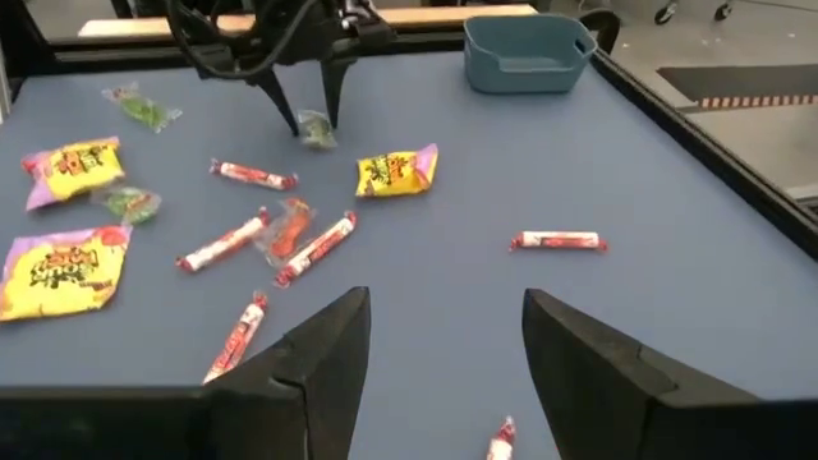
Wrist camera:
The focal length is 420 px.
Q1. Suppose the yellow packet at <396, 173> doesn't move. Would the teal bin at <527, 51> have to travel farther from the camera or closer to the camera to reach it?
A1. closer

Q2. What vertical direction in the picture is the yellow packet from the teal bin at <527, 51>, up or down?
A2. down

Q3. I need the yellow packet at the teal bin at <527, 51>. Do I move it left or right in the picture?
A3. right

